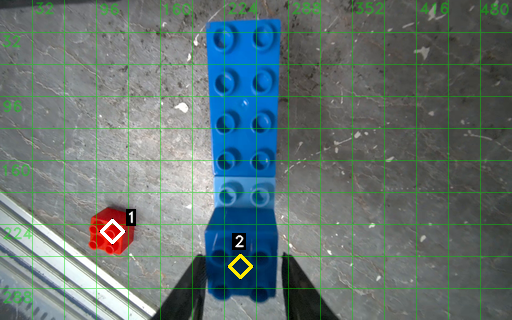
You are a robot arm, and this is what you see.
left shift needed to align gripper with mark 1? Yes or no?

Yes.

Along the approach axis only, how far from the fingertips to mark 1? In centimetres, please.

5.8

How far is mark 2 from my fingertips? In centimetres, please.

1.5

